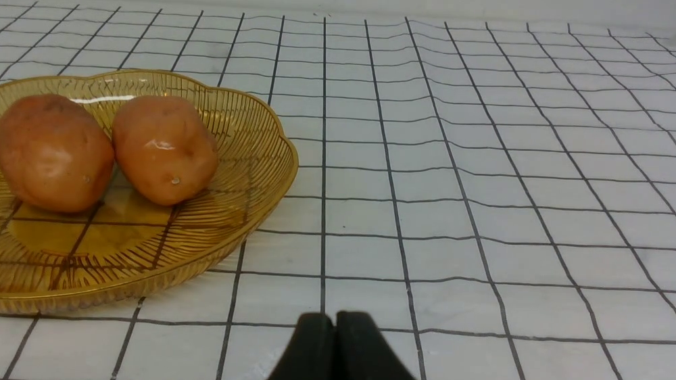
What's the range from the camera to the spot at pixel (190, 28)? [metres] 0.687 m.
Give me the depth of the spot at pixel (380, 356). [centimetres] 9.6 cm.
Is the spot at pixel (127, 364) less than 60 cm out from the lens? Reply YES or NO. YES.
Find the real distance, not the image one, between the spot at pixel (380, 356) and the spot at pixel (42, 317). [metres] 0.266 m.
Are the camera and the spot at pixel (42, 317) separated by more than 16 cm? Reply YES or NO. YES.
